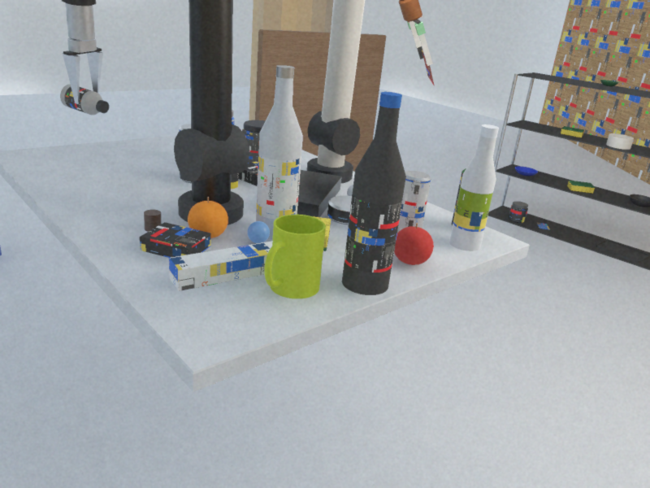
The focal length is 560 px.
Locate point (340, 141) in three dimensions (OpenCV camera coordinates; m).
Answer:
(0.037, -0.243, 1.313)

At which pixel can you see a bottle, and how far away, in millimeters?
[85, 101], 1346 millimeters

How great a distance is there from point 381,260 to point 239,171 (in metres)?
0.376

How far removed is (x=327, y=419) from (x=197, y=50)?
99.6cm

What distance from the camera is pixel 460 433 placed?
1491mm

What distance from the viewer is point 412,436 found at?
146.6cm

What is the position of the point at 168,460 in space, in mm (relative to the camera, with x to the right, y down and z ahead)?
(-370, 513, 1317)

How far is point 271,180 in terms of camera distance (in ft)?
3.208

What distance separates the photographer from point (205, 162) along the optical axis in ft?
3.240

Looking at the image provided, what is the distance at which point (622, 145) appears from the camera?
2.573 m

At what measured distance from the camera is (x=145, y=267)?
87.8 cm

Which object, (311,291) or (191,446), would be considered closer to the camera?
(311,291)

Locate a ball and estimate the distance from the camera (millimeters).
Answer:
(258, 232), 976 millimeters

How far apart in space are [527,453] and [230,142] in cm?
109.9

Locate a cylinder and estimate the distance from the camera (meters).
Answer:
(152, 219), 0.992 meters

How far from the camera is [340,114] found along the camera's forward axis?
4.279 feet

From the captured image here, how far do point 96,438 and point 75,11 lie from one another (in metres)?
1.001

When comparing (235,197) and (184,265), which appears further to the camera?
(235,197)

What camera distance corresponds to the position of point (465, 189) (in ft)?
3.346

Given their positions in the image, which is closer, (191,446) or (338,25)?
(338,25)
